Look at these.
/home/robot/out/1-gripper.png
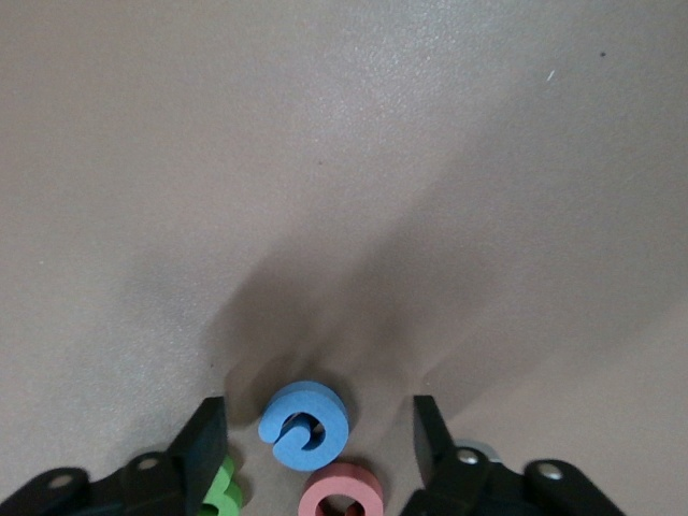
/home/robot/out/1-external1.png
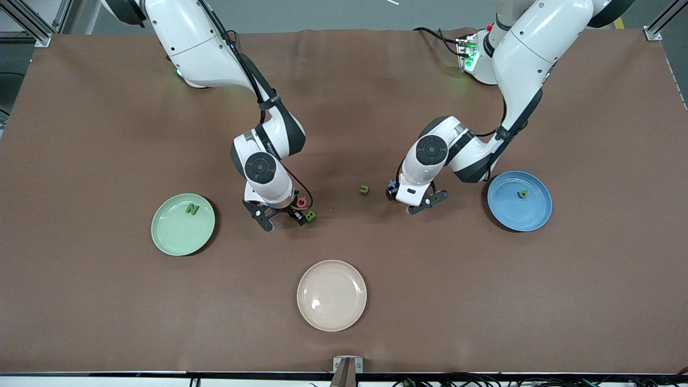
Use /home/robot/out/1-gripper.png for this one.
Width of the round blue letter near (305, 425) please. Roughly 33 mm.
